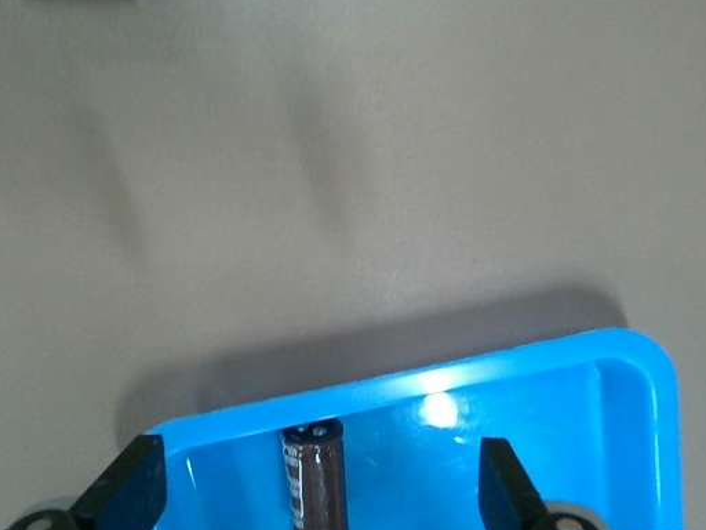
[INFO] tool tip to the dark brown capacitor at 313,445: 8.1 centimetres.
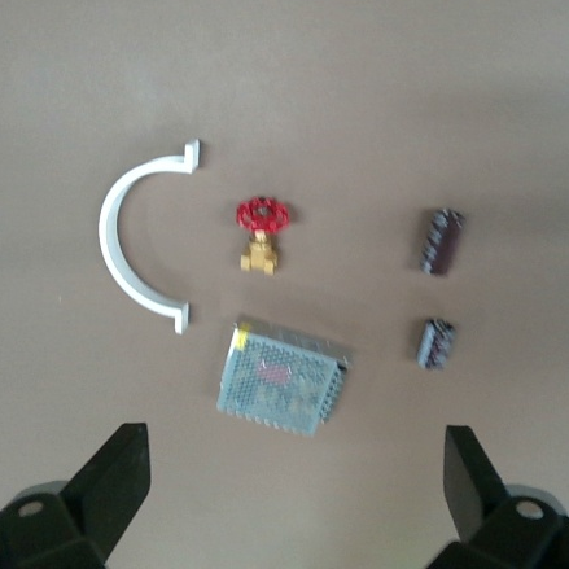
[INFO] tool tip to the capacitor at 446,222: 35.9 centimetres.
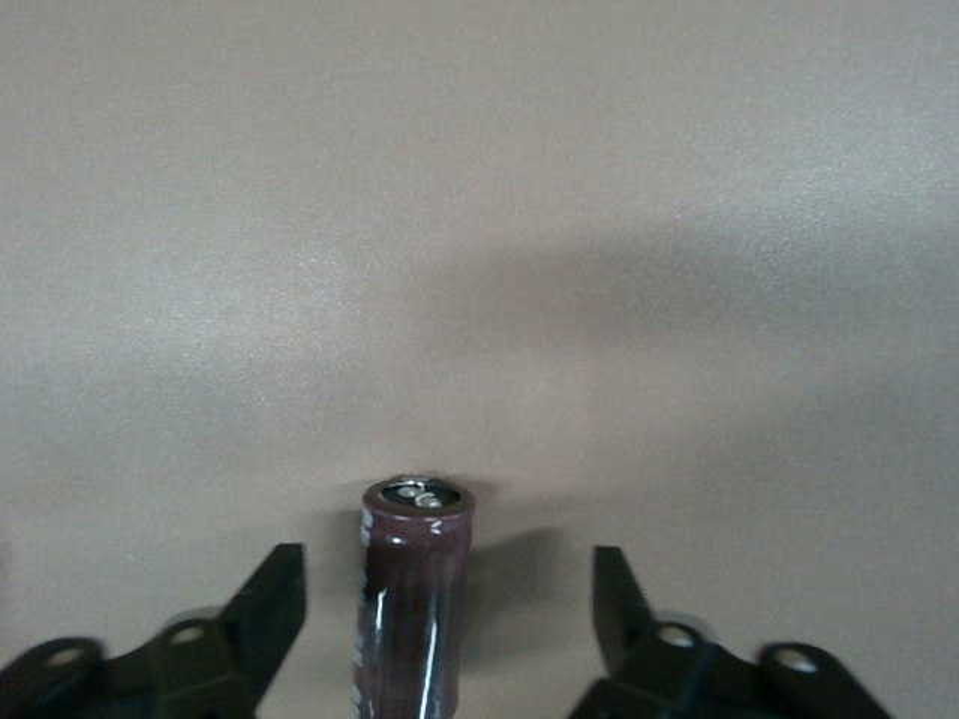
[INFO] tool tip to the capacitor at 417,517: 3.5 centimetres.
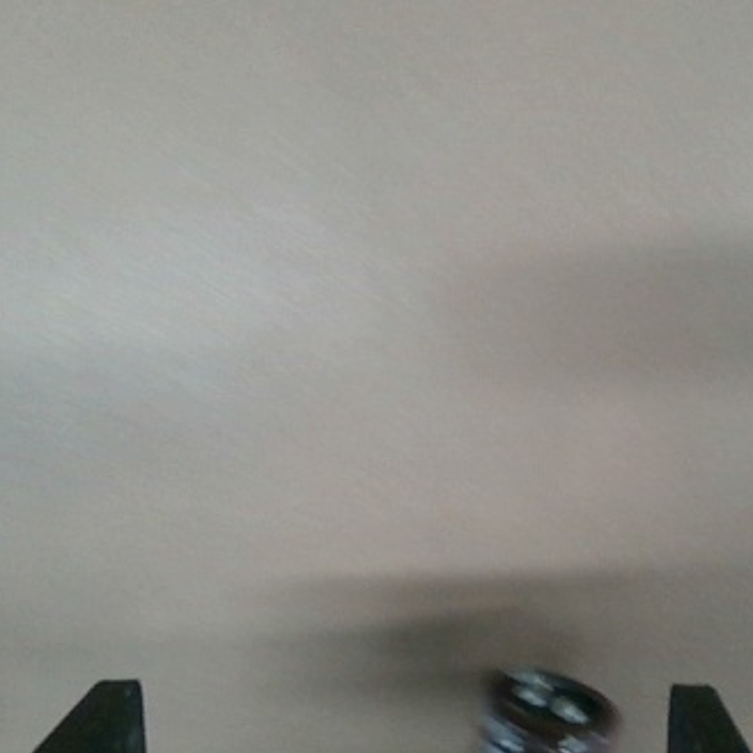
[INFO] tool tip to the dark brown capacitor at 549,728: 3.5 centimetres.
